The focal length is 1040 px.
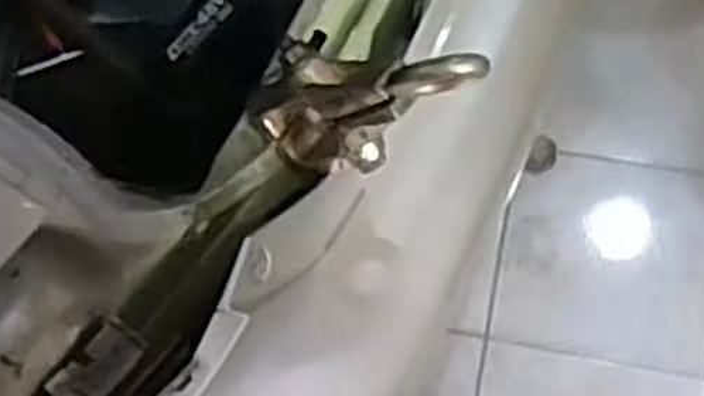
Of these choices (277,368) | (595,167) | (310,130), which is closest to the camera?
(277,368)

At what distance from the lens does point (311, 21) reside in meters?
0.89

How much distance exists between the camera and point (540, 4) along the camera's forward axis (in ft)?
3.35

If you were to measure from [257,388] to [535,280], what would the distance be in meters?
0.88

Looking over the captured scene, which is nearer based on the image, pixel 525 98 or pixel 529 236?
pixel 525 98

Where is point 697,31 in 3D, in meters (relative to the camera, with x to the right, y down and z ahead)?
(0.589, -0.283, 1.768)

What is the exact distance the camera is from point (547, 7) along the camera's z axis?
3.399ft

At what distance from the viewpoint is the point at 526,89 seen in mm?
1000

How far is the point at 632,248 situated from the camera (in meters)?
1.56

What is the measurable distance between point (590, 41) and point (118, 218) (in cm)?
123.8

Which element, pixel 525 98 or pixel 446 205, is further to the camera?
pixel 525 98

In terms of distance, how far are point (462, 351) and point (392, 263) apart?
2.320ft

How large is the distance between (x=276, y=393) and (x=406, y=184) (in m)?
0.20

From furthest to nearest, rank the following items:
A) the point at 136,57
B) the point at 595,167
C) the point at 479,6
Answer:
the point at 595,167
the point at 136,57
the point at 479,6

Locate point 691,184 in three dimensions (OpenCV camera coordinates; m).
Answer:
(0.536, -0.021, 1.632)

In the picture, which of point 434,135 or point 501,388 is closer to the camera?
point 434,135

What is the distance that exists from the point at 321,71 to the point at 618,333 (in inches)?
34.72

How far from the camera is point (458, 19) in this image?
0.93 metres

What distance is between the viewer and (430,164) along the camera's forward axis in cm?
85.6

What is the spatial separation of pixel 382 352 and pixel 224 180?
0.610 feet

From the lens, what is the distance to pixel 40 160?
551mm

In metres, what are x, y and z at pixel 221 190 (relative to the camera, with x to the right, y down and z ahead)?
(-0.098, -0.006, 0.785)

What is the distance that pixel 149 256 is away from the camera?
28.18 inches
